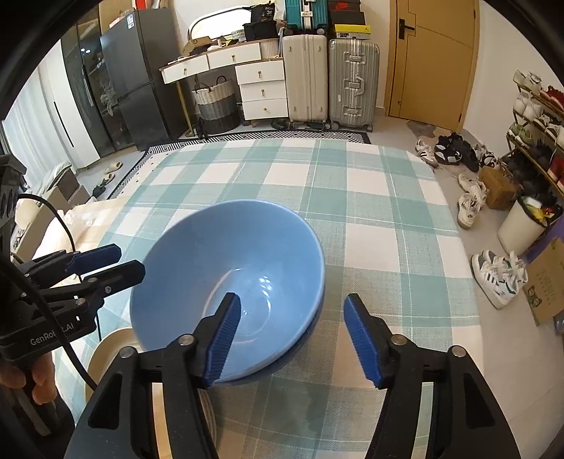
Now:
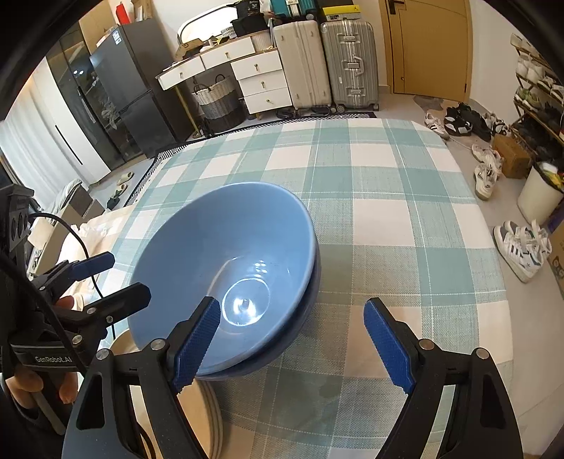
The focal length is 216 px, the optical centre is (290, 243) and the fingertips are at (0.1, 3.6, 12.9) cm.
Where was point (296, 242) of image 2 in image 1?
[301, 262]
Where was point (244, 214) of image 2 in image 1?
[248, 229]
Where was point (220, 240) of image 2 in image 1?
[220, 250]
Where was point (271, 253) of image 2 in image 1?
[272, 269]
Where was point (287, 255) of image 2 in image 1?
[287, 273]
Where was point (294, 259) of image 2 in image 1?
[295, 277]
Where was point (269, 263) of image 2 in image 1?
[272, 280]
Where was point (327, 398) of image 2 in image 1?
[315, 405]
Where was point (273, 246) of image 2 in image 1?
[274, 264]
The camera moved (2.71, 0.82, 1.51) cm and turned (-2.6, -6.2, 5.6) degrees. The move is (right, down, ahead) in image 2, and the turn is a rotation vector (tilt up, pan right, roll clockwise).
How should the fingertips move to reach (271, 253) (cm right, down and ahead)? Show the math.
Same point in image 1: (272, 269)
Lens distortion: small
Without the rotation = (272, 269) rotated by (2.6, 6.2, -5.6) degrees = (298, 260)
Shift in x = 298 - 271 = 27 px
Pixels from centre = 298 - 290 = 8 px
Depth = (focal length × move right - pixels from centre × move ahead) / shift = (216 × 2.71 - 8 × 1.51) / 27 = (585.36 - 12.08) / 27 = 573.28 / 27 = 21.2 cm
Right of the camera = (x - centre x) × depth / focal length = (271 - 290) × 21.2 / 216 = -1.9 cm
Down from the camera = (y - centre y) × depth / focal length = (253 - 243) × 21.2 / 216 = 1.0 cm
Offset = (right, down, depth) - fingertips = (-1.9, 1.0, 21.2) - (0.1, 3.6, 12.9) = (-2.0, -2.6, 8.3) cm
Between the fingers? no
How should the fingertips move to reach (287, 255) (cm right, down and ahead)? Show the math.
Same point in image 1: (287, 273)
Lens distortion: small
Without the rotation = (287, 273) rotated by (2.6, 6.2, -5.6) degrees = (313, 262)
Shift in x = 313 - 287 = 26 px
Pixels from centre = 313 - 290 = 23 px
Depth = (focal length × move right - pixels from centre × move ahead) / shift = (216 × 2.71 - 23 × 1.51) / 26 = (585.36 - 34.73) / 26 = 550.63 / 26 = 21.2 cm
Right of the camera = (x - centre x) × depth / focal length = (287 - 290) × 21.2 / 216 = -0.3 cm
Down from the camera = (y - centre y) × depth / focal length = (255 - 243) × 21.2 / 216 = 1.2 cm
Offset = (right, down, depth) - fingertips = (-0.3, 1.2, 21.2) - (0.1, 3.6, 12.9) = (-0.4, -2.4, 8.3) cm
Between the fingers? no
